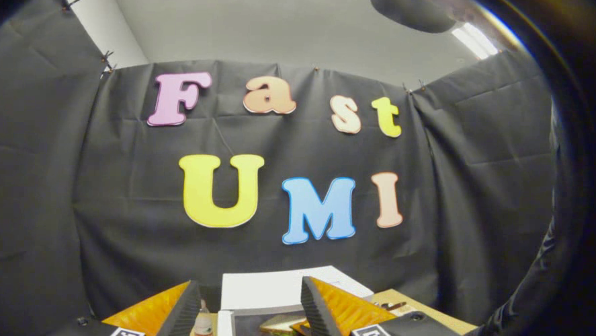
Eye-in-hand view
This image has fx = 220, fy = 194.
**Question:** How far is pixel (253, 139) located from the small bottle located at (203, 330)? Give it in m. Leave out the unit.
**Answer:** 0.853

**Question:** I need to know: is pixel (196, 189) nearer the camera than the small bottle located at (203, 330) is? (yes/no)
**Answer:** no

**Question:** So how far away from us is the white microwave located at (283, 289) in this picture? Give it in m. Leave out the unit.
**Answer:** 0.544

